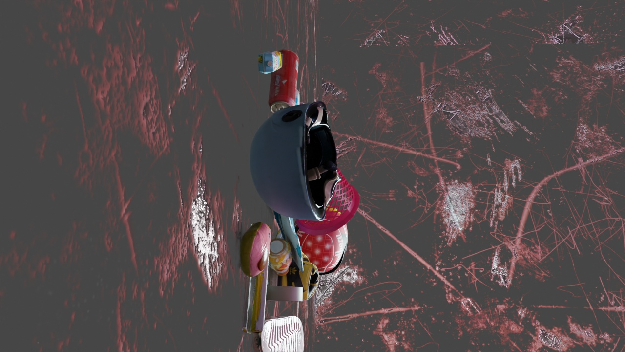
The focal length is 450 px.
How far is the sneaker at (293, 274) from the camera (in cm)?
117.9
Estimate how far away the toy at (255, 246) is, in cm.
81.1
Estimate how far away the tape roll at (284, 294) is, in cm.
100.4
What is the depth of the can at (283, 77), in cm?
111.4
